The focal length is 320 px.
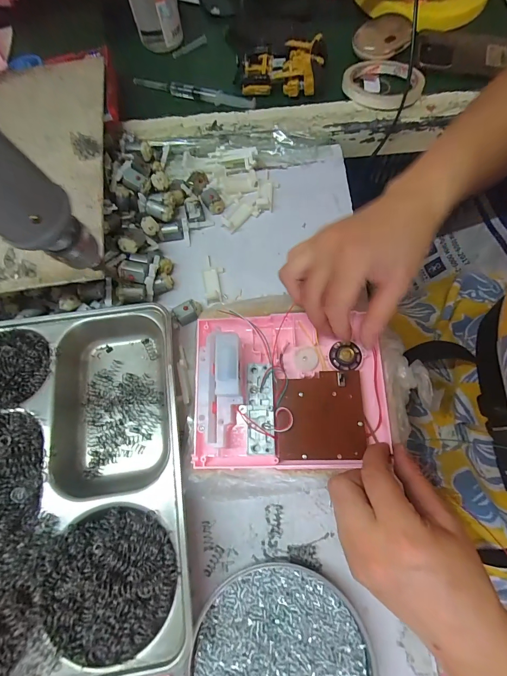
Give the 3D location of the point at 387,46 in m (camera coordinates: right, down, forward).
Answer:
(0.180, -0.391, 0.435)

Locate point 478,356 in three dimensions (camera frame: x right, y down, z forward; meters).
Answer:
(0.203, 0.016, 0.293)

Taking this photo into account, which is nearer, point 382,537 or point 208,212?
point 382,537

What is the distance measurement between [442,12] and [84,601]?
0.777 m

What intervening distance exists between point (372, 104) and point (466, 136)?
173mm

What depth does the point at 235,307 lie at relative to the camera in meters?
0.301

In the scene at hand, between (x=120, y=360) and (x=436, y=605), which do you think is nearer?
(x=436, y=605)

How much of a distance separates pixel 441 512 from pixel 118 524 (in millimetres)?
235

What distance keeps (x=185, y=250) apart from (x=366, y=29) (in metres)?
0.404

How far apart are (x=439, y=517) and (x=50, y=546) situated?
0.906 ft

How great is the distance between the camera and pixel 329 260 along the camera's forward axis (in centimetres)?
24.4

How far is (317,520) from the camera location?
0.285 meters

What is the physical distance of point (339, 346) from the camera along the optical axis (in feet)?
0.959

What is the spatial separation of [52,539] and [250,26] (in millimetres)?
646

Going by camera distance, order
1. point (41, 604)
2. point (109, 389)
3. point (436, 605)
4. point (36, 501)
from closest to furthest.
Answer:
point (436, 605) → point (41, 604) → point (36, 501) → point (109, 389)

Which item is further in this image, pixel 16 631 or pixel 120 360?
pixel 120 360

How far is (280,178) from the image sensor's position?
397 mm

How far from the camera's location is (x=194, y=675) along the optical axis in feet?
0.798

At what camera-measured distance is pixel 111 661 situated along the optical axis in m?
0.222

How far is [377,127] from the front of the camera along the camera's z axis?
40.1cm

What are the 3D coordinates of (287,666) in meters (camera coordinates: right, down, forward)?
(0.026, 0.246, 0.242)

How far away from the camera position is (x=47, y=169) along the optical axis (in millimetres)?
316

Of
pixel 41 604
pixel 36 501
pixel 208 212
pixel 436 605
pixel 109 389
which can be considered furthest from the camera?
pixel 208 212
